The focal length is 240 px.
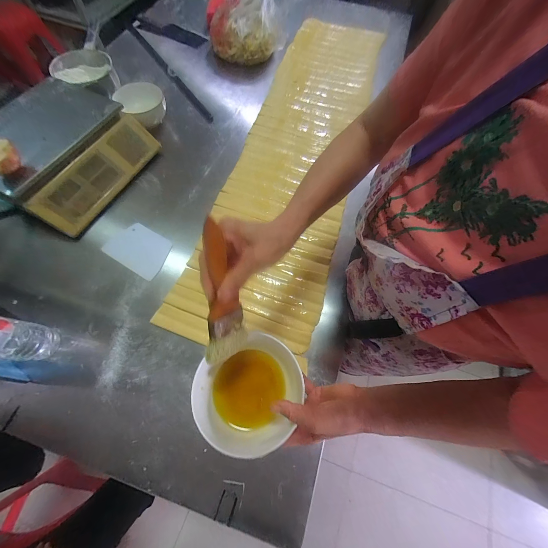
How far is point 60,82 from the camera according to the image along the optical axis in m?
0.638

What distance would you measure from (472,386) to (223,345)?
325mm

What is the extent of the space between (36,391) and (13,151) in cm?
47.2

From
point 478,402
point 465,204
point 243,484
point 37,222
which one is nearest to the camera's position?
point 465,204

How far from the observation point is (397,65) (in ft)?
3.202

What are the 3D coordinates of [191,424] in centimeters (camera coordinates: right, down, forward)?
(-14.8, 26.8, 43.0)

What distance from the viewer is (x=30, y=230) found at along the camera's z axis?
60.2 centimetres

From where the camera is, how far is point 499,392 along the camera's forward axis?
0.292 meters

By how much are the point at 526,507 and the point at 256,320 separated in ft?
5.223

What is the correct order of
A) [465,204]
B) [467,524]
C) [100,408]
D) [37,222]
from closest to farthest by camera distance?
[465,204], [100,408], [37,222], [467,524]

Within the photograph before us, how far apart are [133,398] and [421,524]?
132.7 cm

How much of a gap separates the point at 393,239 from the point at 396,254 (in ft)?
0.084

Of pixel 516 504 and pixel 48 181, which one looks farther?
pixel 516 504

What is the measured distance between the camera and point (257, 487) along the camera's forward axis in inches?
15.55

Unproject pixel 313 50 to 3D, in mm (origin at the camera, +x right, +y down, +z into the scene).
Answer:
(154, -877, 945)

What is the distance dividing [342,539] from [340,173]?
4.478ft

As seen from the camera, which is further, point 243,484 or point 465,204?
point 243,484

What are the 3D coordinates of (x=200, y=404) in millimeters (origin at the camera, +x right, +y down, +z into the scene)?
(-100, 177, 326)

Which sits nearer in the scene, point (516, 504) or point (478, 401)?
point (478, 401)

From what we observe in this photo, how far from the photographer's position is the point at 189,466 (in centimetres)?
40.5

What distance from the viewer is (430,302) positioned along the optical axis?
240mm

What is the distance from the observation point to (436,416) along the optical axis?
0.285 meters

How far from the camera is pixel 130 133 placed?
61.1 cm
